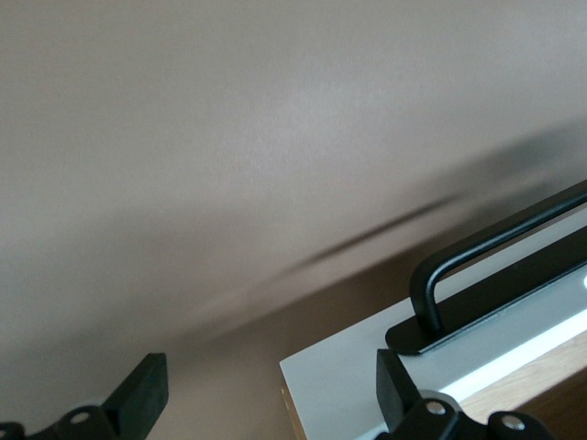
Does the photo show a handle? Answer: Yep.
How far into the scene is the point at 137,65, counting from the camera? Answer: Approx. 26.4 centimetres.
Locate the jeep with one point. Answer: Jeep not found.
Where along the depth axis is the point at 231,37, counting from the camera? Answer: Approx. 27.8 centimetres.
